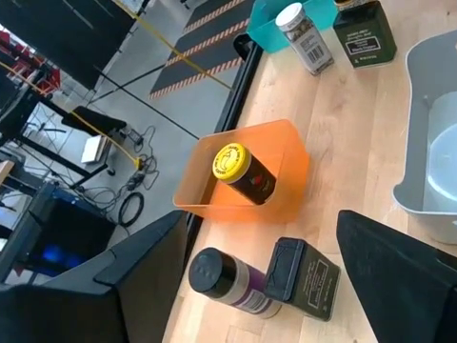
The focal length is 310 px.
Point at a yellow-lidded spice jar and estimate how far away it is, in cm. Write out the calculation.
Position in the image: (239, 170)
Edges: (234, 188), (255, 157)
Size in pixels = √((255 − 234)² + (188 − 157)²) = 37 px
Real size ≈ 4.4 cm
Depth = focal length × real size ÷ size in pixels = 310 × 4.4 ÷ 37 = 36.9 cm
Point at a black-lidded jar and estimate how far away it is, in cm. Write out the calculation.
Position in the image: (224, 277)
Edges: (226, 304), (245, 264)
Size in pixels = √((245 − 226)² + (304 − 264)²) = 44 px
Real size ≈ 4.2 cm
Depth = focal length × real size ÷ size in pixels = 310 × 4.2 ÷ 44 = 29.6 cm
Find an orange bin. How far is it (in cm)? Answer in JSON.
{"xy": [203, 191], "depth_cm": 50.4}
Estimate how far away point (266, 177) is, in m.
0.38
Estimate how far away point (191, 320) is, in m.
0.41
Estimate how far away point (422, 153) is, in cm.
31.9
